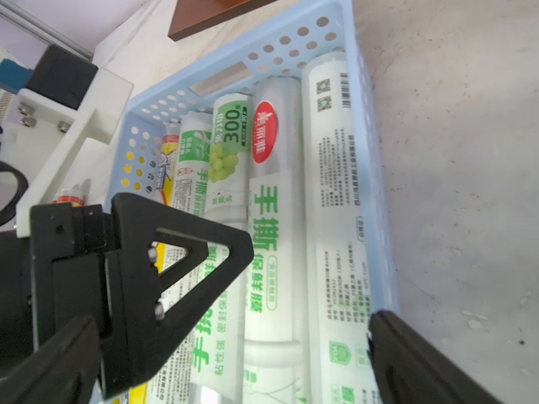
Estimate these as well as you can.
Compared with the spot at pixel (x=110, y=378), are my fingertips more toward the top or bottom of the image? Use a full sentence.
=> The fingertips are closer to the top edge than the spot at pixel (x=110, y=378).
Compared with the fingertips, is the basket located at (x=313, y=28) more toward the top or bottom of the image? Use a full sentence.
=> The basket located at (x=313, y=28) is closer to the top edge than the fingertips.
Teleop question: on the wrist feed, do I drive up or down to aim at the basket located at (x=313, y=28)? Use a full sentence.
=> The gripper, to aim squarely at the basket, must move in the image up.
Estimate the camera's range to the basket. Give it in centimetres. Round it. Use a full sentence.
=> In camera coordinates, the basket has a depth of 21 centimetres.
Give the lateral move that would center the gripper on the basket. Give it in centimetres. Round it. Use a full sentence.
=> Lining my fingers up with the basket takes a sideways move of 6 centimetres to the right.
